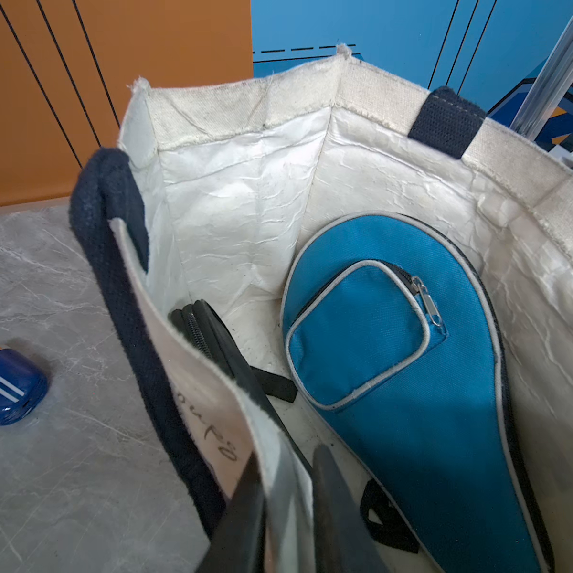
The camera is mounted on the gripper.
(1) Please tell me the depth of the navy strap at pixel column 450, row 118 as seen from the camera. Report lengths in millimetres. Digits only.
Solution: 203
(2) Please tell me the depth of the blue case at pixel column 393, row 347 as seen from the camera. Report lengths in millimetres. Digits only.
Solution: 232
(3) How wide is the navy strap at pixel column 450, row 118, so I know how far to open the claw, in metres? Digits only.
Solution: 0.037
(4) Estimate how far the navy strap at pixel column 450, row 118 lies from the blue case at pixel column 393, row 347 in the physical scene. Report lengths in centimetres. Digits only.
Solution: 14.7
